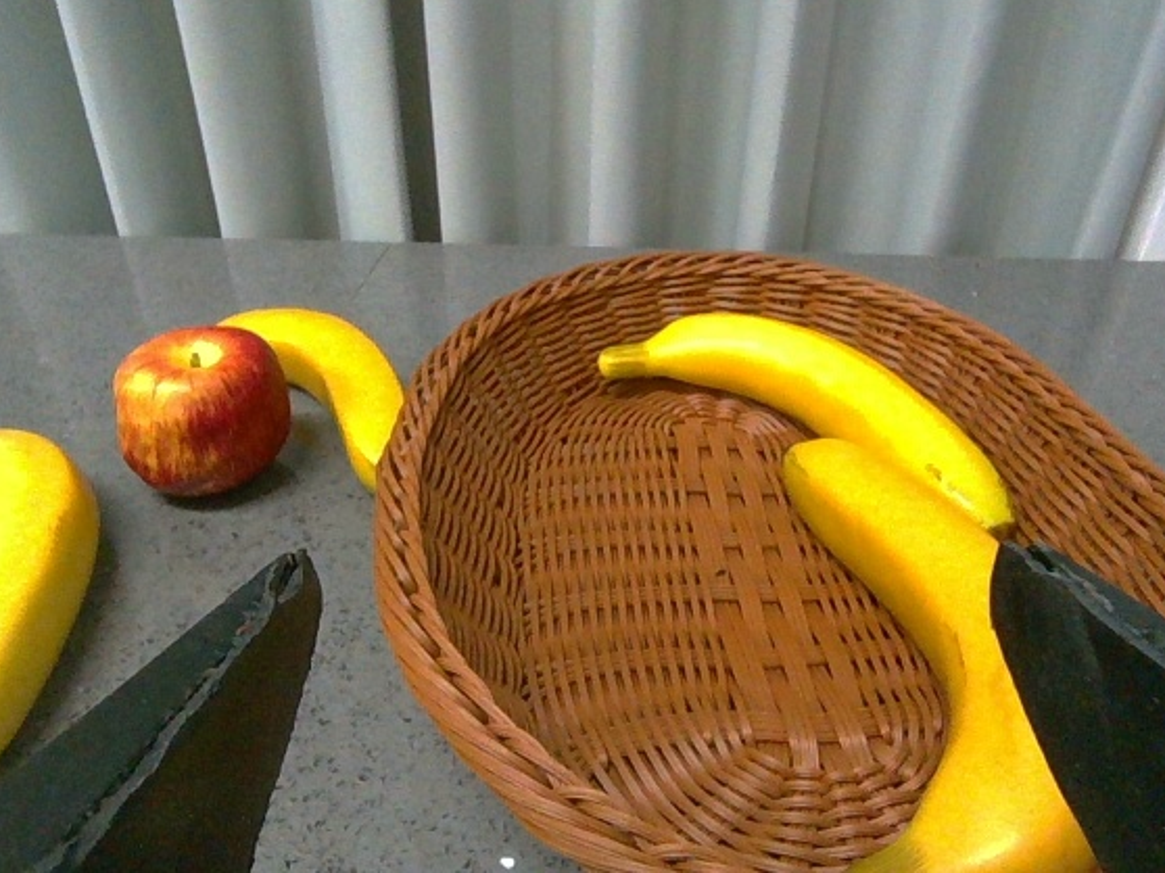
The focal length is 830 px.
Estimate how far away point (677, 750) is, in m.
0.246
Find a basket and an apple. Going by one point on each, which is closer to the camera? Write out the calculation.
Basket: at (625, 631), depth ≈ 28.5 cm
Apple: at (201, 391), depth ≈ 33.8 cm
Depths: 28.5 < 33.8
Closer to the camera: basket
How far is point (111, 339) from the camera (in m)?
0.496
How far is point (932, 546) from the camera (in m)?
0.269
